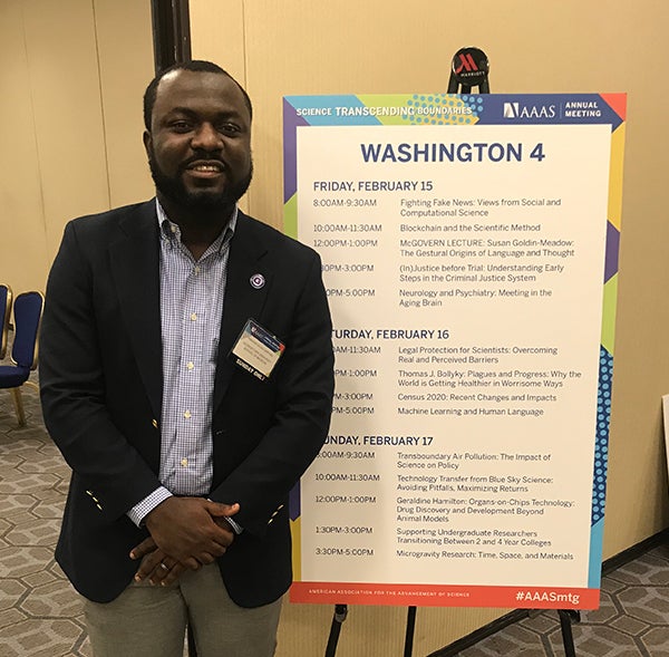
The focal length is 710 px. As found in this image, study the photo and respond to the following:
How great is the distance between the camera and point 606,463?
5.63 feet

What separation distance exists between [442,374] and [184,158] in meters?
0.77

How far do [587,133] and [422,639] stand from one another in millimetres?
1751

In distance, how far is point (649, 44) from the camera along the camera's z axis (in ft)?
8.63

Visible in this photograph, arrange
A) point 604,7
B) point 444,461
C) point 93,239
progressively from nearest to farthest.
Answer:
1. point 93,239
2. point 444,461
3. point 604,7

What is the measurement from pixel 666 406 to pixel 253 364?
231 centimetres

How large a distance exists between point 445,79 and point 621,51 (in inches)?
34.7

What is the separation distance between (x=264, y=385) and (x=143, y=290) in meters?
0.30

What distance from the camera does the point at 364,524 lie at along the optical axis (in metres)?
1.74

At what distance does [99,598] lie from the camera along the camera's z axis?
4.65ft

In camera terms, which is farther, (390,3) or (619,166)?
(390,3)

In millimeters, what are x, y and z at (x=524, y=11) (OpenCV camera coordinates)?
(580, -966, 2160)

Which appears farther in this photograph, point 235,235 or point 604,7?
point 604,7

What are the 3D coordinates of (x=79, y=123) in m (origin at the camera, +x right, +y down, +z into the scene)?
(-2.14, -1.72, 5.94)

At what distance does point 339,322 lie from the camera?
1684 millimetres

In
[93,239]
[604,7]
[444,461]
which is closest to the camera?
[93,239]

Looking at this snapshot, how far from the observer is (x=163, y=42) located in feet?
5.93

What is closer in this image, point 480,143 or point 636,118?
point 480,143

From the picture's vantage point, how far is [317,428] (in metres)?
1.43

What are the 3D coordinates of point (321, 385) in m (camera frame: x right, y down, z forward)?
(-0.03, 0.12, 1.45)

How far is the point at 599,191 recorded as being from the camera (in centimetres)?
162

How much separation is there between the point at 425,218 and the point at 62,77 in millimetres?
5370

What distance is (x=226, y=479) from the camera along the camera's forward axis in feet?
4.58
